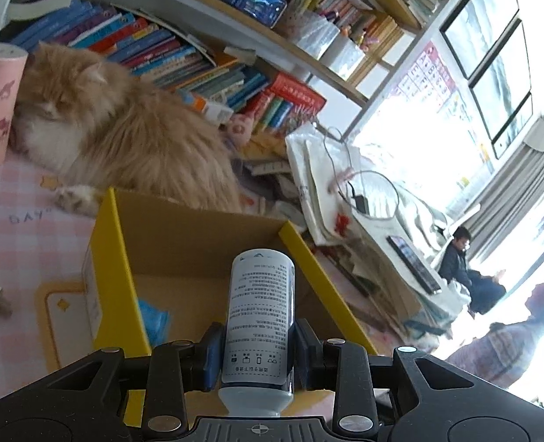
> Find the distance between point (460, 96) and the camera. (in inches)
63.7 inches
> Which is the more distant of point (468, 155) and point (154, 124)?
point (468, 155)
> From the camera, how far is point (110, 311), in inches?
8.9 inches
